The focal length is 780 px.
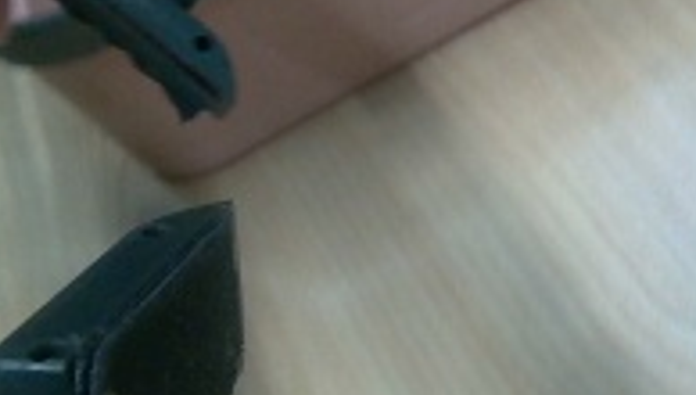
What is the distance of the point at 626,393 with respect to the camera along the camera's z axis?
0.667ft

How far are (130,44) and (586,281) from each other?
0.460 ft

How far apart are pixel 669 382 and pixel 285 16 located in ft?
0.517

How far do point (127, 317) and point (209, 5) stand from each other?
177 mm

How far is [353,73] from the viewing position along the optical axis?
0.282 m

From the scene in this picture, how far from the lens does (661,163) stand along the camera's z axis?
0.235 m

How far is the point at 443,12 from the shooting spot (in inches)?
10.88

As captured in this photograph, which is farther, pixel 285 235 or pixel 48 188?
pixel 48 188

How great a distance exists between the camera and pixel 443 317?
0.234m

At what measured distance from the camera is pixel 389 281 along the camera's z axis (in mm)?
246

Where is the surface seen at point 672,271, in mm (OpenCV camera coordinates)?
(95, 21, 217)

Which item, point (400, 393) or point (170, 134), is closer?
point (400, 393)

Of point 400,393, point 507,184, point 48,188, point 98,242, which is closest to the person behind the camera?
point 400,393

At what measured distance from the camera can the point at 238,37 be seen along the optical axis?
24.8cm

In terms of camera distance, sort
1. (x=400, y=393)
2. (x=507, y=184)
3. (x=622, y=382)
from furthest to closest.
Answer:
(x=507, y=184), (x=400, y=393), (x=622, y=382)

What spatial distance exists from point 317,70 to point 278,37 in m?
0.023

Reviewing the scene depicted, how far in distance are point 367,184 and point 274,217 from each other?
0.112 feet

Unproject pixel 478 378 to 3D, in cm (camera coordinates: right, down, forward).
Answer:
(3.8, 5.2, 22.0)

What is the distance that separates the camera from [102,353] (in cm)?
6.8

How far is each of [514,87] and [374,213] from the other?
6.7cm

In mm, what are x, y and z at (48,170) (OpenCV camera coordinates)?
(-113, -10, 320)

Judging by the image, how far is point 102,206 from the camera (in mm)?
301
